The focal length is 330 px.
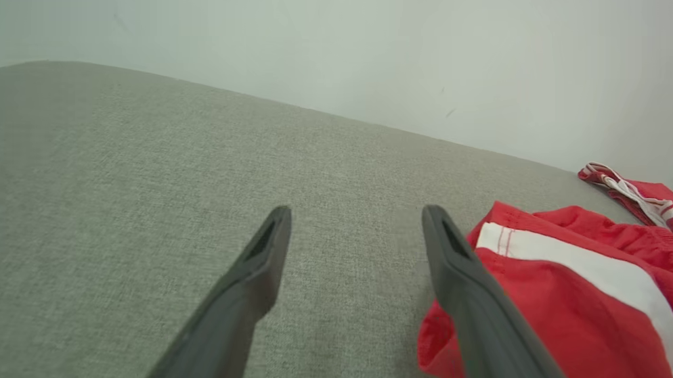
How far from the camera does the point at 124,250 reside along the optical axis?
17.6cm

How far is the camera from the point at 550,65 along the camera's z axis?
0.545 m

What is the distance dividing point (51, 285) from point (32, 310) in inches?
0.51

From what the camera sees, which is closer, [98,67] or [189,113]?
[189,113]

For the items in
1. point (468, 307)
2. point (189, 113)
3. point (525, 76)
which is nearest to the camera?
point (468, 307)

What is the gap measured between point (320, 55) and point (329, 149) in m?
0.278

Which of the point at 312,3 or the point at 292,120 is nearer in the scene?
the point at 292,120

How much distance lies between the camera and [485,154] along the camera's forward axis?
1.394 feet

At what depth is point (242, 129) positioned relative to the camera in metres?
0.305

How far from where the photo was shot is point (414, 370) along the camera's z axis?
0.538 feet

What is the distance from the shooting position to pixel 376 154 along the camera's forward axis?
1.071ft

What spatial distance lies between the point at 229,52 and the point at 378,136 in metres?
0.303

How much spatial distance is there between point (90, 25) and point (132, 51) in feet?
0.216

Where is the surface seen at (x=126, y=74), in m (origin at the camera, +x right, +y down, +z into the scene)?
(-0.238, -0.131, 0.377)

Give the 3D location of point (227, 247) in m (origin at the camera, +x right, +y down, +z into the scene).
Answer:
(-0.062, 0.033, 0.191)

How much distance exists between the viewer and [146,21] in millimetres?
493

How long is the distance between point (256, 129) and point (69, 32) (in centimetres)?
42.2

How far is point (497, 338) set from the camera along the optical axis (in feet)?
0.205

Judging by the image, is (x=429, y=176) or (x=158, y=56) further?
(x=158, y=56)

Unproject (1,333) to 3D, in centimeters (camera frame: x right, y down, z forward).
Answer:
(-14.0, 6.0, 13.6)

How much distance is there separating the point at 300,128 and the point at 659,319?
0.974ft

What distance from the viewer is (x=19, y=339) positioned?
0.447 ft

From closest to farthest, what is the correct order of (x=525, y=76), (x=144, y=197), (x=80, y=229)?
1. (x=80, y=229)
2. (x=144, y=197)
3. (x=525, y=76)
